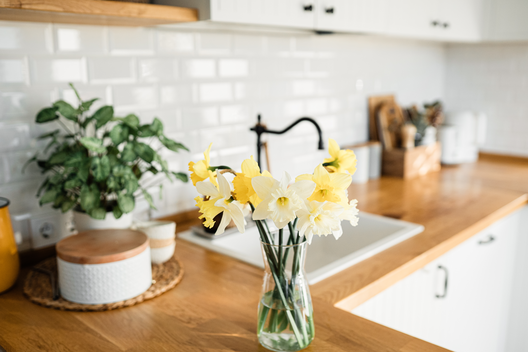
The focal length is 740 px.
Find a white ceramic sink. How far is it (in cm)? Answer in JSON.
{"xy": [320, 247], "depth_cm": 189.0}
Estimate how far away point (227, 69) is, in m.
1.897
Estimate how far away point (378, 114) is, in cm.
242.5
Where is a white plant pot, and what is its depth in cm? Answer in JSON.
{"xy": [100, 224], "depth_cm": 150.0}
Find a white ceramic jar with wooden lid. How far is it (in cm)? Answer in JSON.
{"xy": [103, 265], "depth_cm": 133.5}
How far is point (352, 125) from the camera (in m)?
2.407
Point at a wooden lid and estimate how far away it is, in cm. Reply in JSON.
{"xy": [102, 246], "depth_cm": 137.3}
